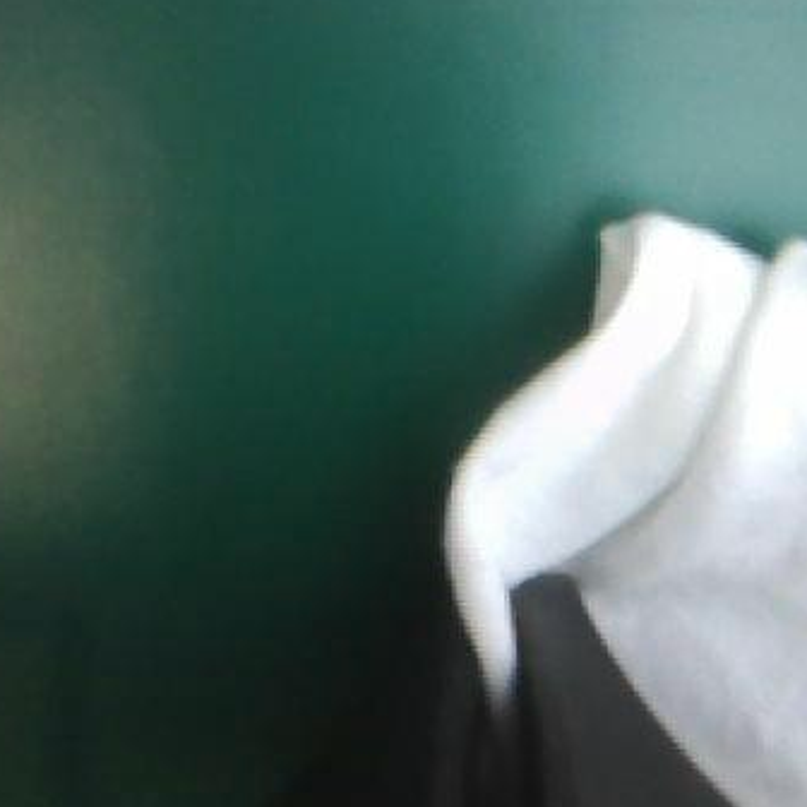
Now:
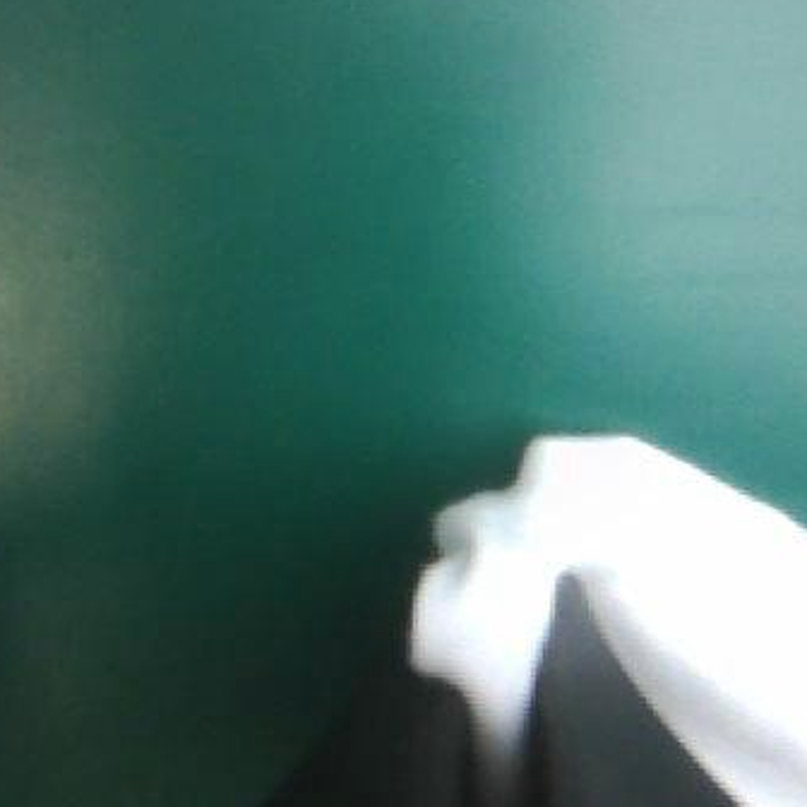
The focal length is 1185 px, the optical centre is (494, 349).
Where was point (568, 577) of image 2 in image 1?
moved
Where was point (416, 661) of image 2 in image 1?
on the gripper
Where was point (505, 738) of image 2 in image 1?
moved
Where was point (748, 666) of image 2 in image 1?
out of view
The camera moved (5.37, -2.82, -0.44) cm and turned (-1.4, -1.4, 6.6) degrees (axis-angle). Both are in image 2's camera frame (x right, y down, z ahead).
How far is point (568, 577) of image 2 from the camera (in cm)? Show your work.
Same point in image 1: it moved, so can't triangulate
Estimated depth ≈ 11.5 cm
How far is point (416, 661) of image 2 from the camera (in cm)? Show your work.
Same point in image 1: it moves with the camera, so can't triangulate
Estimated depth ≈ 9.7 cm
